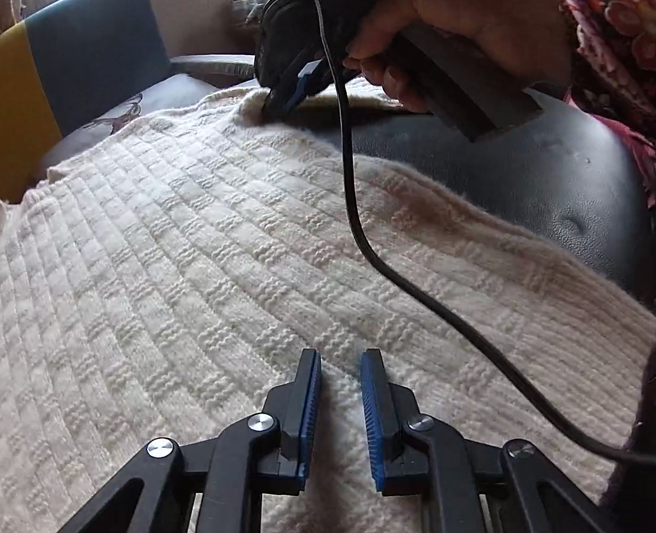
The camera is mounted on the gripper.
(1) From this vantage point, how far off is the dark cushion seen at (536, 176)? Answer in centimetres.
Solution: 23.6
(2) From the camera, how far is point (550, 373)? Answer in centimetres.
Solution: 11.2
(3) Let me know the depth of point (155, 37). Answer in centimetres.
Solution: 69.8
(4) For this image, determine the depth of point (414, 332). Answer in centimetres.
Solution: 13.3
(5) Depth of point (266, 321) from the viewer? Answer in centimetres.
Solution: 13.9
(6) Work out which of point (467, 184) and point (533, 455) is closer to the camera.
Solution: point (533, 455)
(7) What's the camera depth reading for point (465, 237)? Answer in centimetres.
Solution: 17.1
